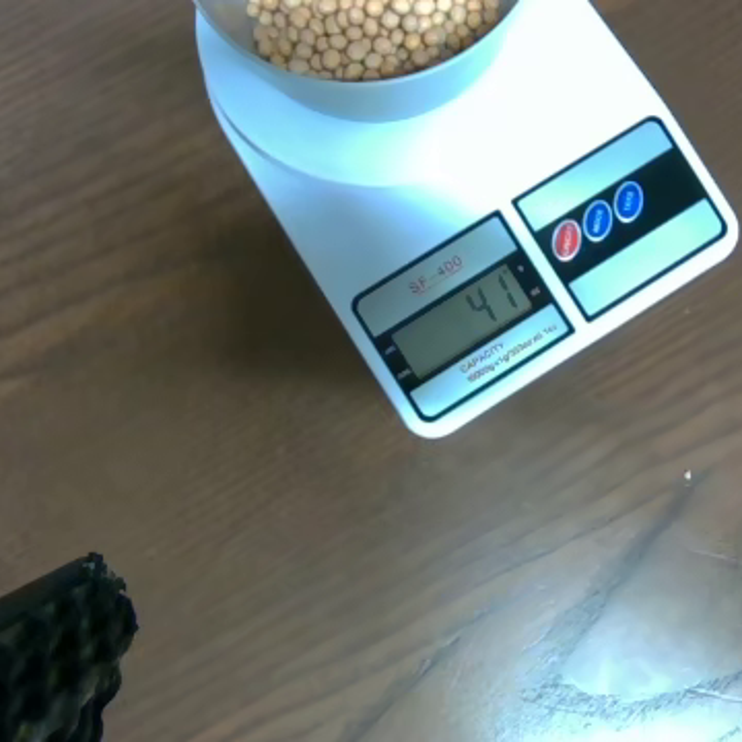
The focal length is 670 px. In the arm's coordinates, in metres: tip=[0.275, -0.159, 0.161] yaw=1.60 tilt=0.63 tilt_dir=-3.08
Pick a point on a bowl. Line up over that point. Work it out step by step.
Bowl: pixel (392, 99)
Going straight down, the gripper lands at: (452, 535)
Error right in the picture ≈ -0.020 m
Error up in the picture ≈ 0.142 m
Picture right, in the arm's axes = (cos(yaw), sin(yaw)) = (cos(1.60), sin(1.60)) = (-0.029, 1.000)
Picture up, in the arm's axes = (-sin(yaw), cos(yaw)) = (-1.000, -0.029)
Move = error right × picture right + error up × picture up = -0.020 × (-0.029, 1.000) + 0.142 × (-1.000, -0.029) = (-0.141, -0.024) m
Target = tip + move = (0.275, -0.159) + (-0.141, -0.024) = (0.134, -0.183) m
Length of the move = √((-0.141)² + (-0.024)²) = 0.143 m
Already lined up (within 0.02 m)? 0.143 ≥ 0.02, so no
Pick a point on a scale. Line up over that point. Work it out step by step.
Scale: pixel (497, 219)
Going straight down, the gripper lands at: (452, 535)
Error right in the picture ≈ 0.016 m
Error up in the picture ≈ 0.120 m
Picture right, in the arm's axes = (cos(yaw), sin(yaw)) = (cos(1.60), sin(1.60)) = (-0.029, 1.000)
Picture up, in the arm's axes = (-sin(yaw), cos(yaw)) = (-1.000, -0.029)
Move = error right × picture right + error up × picture up = 0.016 × (-0.029, 1.000) + 0.120 × (-1.000, -0.029) = (-0.120, 0.013) m
Target = tip + move = (0.275, -0.159) + (-0.120, 0.013) = (0.155, -0.146) m
Length of the move = √((-0.120)² + 0.013²) = 0.121 m
Already lined up (within 0.02 m)? 0.121 ≥ 0.02, so no
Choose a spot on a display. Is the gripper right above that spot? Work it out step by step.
Display: pixel (489, 301)
Going straight down, the gripper lands at: (452, 535)
Error right in the picture ≈ 0.014 m
Error up in the picture ≈ 0.088 m
Picture right, in the arm's axes = (cos(yaw), sin(yaw)) = (cos(1.60), sin(1.60)) = (-0.029, 1.000)
Picture up, in the arm's axes = (-sin(yaw), cos(yaw)) = (-1.000, -0.029)
Move = error right × picture right + error up × picture up = 0.014 × (-0.029, 1.000) + 0.088 × (-1.000, -0.029) = (-0.088, 0.011) m
Target = tip + move = (0.275, -0.159) + (-0.088, 0.011) = (0.187, -0.148) m
Length of the move = √((-0.088)² + 0.011²) = 0.089 m
Lined up (within 0.02 m)? 0.089 ≥ 0.02, so no
